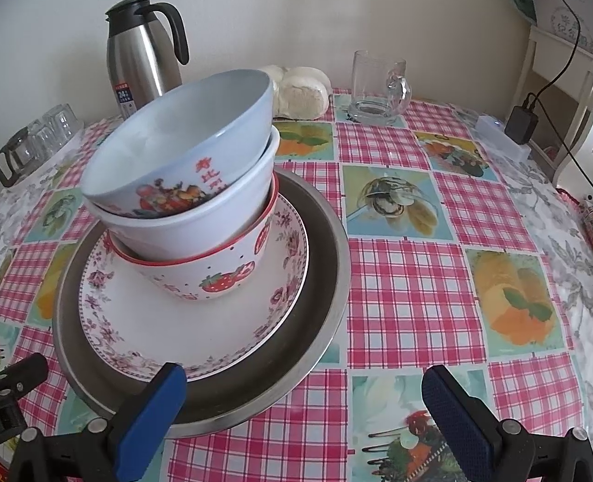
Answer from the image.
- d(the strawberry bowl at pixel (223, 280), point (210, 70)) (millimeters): 583
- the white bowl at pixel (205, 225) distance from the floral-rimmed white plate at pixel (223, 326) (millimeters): 83
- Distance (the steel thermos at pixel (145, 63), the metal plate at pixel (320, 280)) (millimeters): 460
